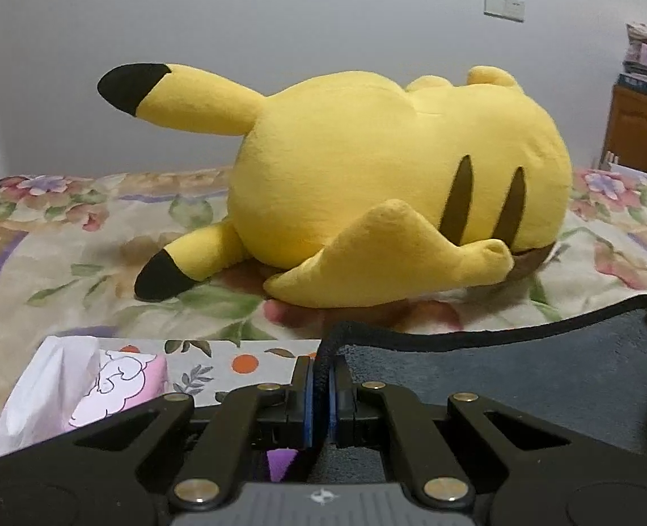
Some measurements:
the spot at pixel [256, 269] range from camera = 46.4 centimeters
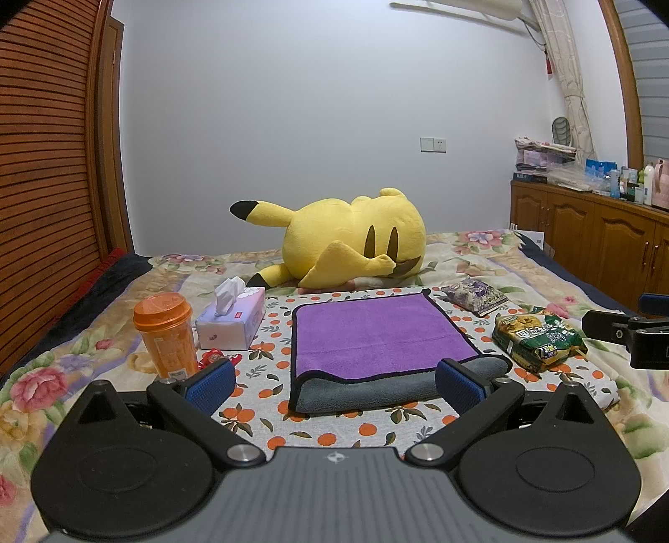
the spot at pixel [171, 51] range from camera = 130.8 centimeters
